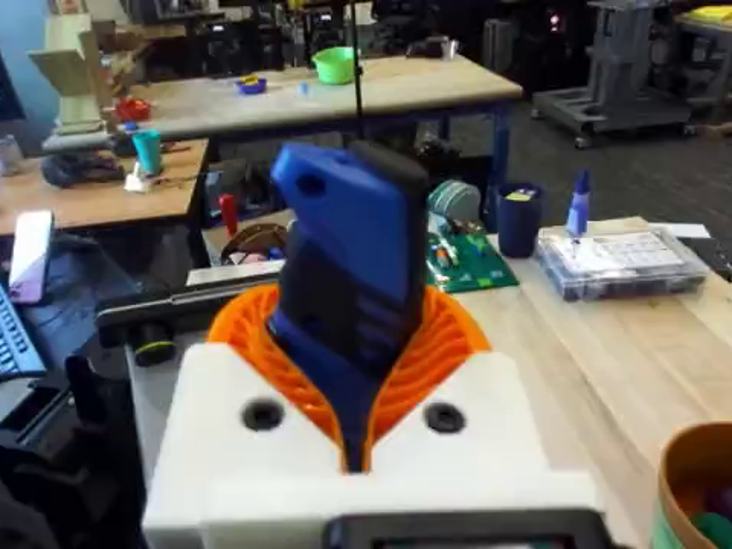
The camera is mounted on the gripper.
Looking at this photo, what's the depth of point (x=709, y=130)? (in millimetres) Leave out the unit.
3697
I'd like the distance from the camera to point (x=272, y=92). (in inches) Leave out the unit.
96.3
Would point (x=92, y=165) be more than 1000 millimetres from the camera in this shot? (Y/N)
Y
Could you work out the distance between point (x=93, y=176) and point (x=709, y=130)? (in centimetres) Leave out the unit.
372.5
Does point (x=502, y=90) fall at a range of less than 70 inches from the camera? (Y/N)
N
